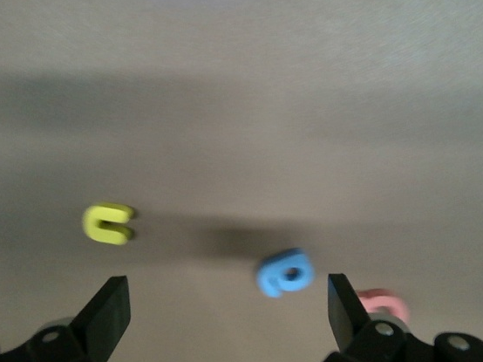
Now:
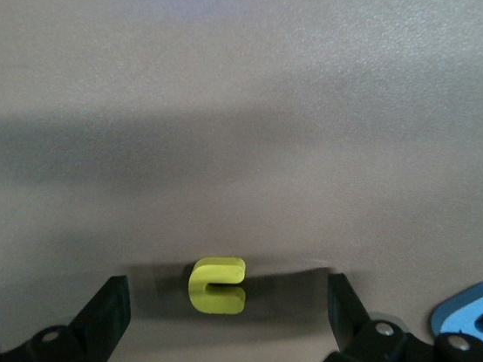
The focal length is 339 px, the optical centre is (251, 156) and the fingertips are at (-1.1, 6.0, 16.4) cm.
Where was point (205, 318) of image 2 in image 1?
[97, 245]
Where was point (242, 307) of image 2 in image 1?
[125, 240]
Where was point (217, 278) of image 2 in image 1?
[106, 218]
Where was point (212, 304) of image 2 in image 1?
[102, 235]
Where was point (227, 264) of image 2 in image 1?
[115, 209]
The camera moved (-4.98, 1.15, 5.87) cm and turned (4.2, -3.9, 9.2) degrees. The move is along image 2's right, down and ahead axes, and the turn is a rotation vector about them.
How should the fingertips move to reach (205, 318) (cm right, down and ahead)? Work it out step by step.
Match in image 1: (97, 245)
Lens distortion: small
Corrected for the turn = (97, 245) rotated by (-4.2, 3.9, -9.2) degrees = (139, 291)
Parallax in x = 139 - 205 = -66 px
Pixels from centre = 139 - 251 = -112 px
Depth = (focal length * move right - pixels from centre * move ahead) / parallax = (339 * (-4.98) - (-112) * 5.87) / (-66) = (-1688.22 - (-657.44)) / (-66) = -1030.78 / (-66) = 15.6 cm
Right of the camera = (x - centre x) * depth / focal length = (205 - 251) * 15.6 / 339 = -2.1 cm
Down from the camera = (y - centre y) * depth / focal length = (318 - 156) * 15.6 / 339 = 7.5 cm
Offset = (right, down, depth) - fingertips = (-2.1, 7.5, 15.6) - (-1.1, 6.0, 16.4) = (-1.0, 1.5, -0.8) cm
Would the fingertips close on that exact spot? maybe
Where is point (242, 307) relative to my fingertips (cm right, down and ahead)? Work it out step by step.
Match in image 1: (125, 240)
Lens distortion: small
Corrected for the turn = (125, 240) rotated by (-4.2, 3.9, -9.2) degrees = (165, 282)
Parallax in x = 165 - 242 = -77 px
Pixels from centre = 165 - 251 = -86 px
Depth = (focal length * move right - pixels from centre * move ahead) / parallax = (339 * (-4.98) - (-86) * 5.87) / (-77) = (-1688.22 - (-504.82)) / (-77) = -1183.4 / (-77) = 15.4 cm
Right of the camera = (x - centre x) * depth / focal length = (242 - 251) * 15.4 / 339 = -0.4 cm
Down from the camera = (y - centre y) * depth / focal length = (307 - 156) * 15.4 / 339 = 6.9 cm
Offset = (right, down, depth) - fingertips = (-0.4, 6.9, 15.4) - (-1.1, 6.0, 16.4) = (0.7, 0.9, -1.0) cm
Would the fingertips close on that exact spot? yes
